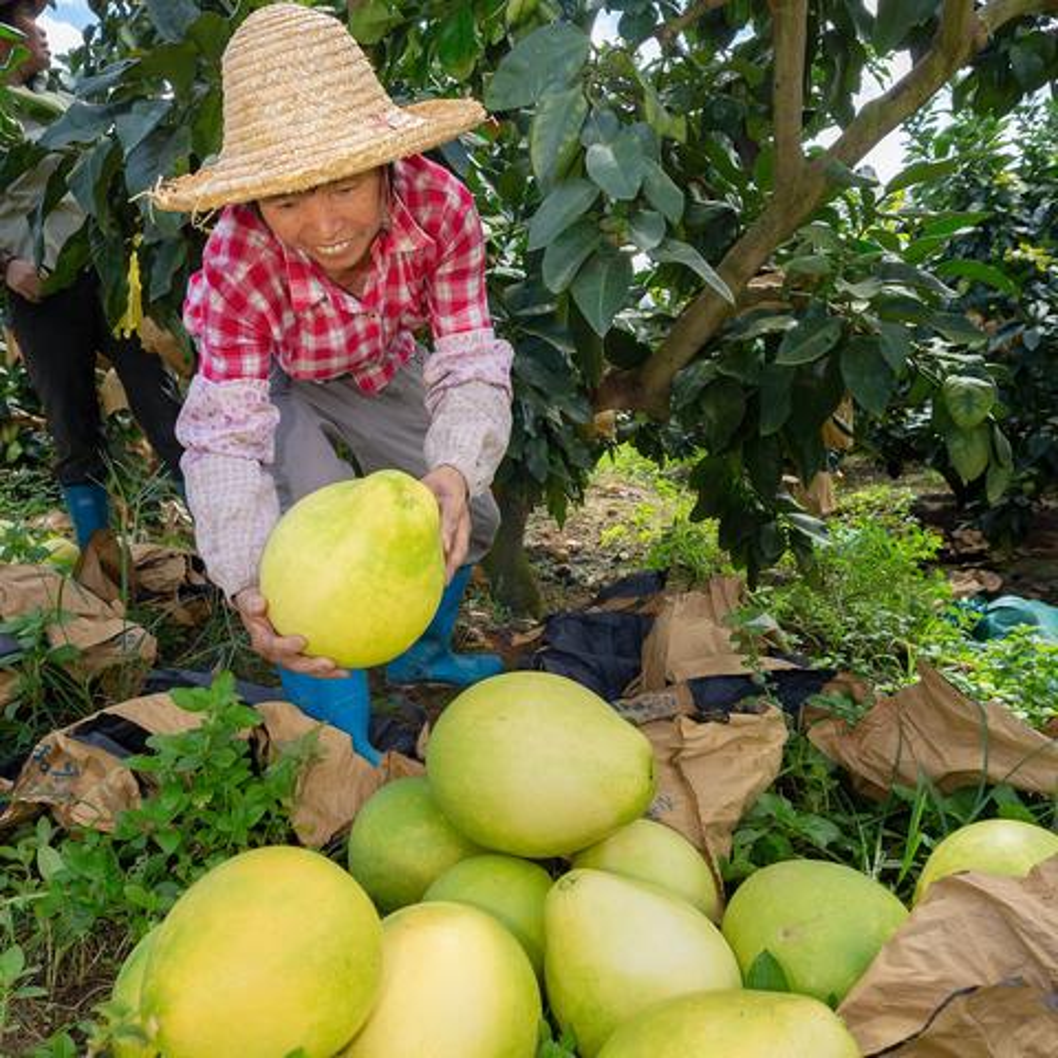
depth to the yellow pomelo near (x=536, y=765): 1.50 meters
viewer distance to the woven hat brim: 1.63 meters
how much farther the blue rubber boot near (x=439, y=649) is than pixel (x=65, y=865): 0.78 meters
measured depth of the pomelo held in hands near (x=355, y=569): 1.48 meters
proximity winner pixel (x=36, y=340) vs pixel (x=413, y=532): pixel (x=413, y=532)
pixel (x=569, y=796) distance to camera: 1.49 meters
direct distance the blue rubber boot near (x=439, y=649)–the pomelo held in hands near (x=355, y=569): 0.91 meters
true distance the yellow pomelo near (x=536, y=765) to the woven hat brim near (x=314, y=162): 0.63 meters
